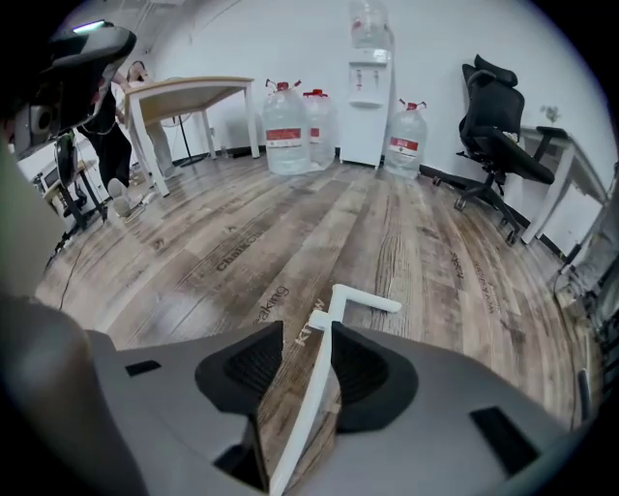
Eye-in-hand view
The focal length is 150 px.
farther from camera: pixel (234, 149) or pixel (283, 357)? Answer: pixel (234, 149)
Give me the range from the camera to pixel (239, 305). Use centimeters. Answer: 24.1 cm
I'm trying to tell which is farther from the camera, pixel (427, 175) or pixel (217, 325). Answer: pixel (427, 175)
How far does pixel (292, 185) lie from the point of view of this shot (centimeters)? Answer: 64.0 cm
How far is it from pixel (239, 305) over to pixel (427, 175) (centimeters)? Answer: 152.4 cm
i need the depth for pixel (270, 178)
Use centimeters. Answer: 72.8 cm
